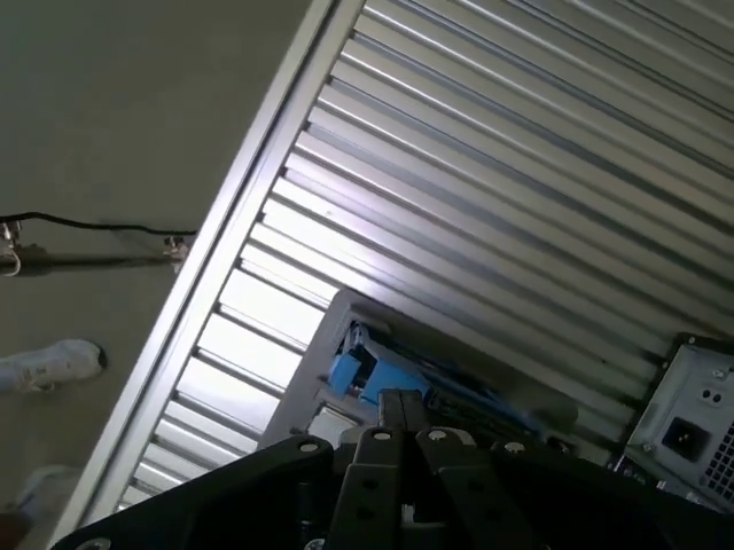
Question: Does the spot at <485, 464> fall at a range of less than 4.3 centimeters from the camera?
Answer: No

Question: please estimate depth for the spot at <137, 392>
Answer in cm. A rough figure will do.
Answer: 35 centimeters

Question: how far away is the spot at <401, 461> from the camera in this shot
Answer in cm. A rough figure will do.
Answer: 11 centimeters

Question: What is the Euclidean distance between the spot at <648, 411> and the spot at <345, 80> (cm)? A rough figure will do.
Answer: 35 centimeters

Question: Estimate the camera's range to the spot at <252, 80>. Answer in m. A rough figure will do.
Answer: 1.14 meters

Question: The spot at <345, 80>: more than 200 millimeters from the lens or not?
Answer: Yes

